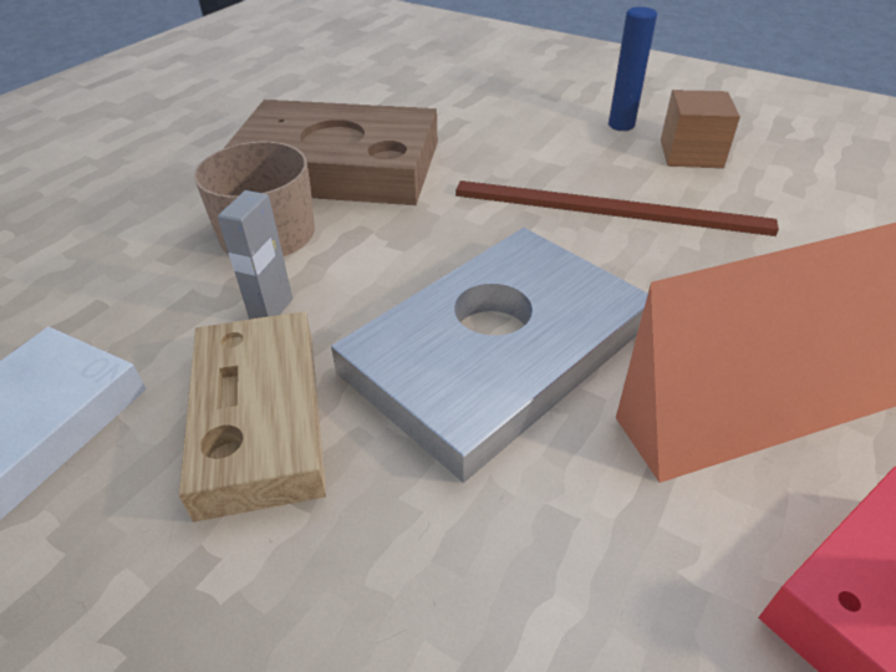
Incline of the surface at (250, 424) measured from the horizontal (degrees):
0
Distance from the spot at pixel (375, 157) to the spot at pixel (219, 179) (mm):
96
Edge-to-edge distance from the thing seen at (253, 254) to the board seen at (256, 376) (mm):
13
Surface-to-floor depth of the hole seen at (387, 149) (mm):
7
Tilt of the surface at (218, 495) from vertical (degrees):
0
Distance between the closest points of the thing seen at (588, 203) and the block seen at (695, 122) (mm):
56
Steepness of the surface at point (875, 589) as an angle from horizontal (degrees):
0
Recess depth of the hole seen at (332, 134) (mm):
5
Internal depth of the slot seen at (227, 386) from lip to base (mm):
6
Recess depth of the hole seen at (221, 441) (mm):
12
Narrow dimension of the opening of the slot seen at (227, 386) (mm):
8
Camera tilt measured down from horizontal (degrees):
44
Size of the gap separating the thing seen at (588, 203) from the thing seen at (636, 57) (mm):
100
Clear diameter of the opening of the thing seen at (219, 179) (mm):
58
